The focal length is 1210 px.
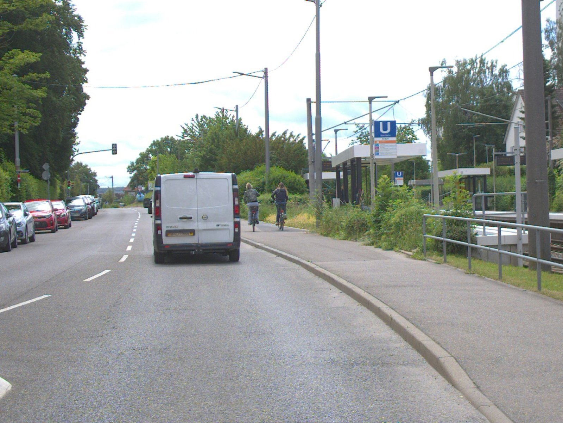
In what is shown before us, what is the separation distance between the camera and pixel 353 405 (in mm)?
8568

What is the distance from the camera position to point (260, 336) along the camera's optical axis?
12499 millimetres

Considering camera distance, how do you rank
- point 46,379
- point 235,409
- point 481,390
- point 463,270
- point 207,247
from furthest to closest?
point 207,247 > point 463,270 > point 46,379 > point 481,390 > point 235,409

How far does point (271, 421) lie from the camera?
7964 mm

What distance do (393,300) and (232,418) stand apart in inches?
278

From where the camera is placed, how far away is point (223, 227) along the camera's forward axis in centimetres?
2489

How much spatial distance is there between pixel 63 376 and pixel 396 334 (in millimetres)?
4018

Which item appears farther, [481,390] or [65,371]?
[65,371]

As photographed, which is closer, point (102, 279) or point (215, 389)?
point (215, 389)

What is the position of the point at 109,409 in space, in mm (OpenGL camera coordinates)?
(-1194, -1366, -8418)

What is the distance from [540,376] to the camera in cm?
939

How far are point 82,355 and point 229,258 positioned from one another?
52.4ft

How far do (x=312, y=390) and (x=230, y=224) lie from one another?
15727 mm

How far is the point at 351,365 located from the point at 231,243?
47.7ft

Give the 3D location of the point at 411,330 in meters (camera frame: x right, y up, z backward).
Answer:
(1.30, -1.18, -12.02)

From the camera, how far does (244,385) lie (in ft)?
30.7

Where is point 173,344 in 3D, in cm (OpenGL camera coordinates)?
(-106, -129, -1183)

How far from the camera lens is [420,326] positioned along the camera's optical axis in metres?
12.2

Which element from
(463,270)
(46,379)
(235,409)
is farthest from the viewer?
(463,270)

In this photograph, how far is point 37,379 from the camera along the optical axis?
9.66m

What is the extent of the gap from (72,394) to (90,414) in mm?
797

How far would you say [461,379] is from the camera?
927 centimetres

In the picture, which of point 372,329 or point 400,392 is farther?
point 372,329
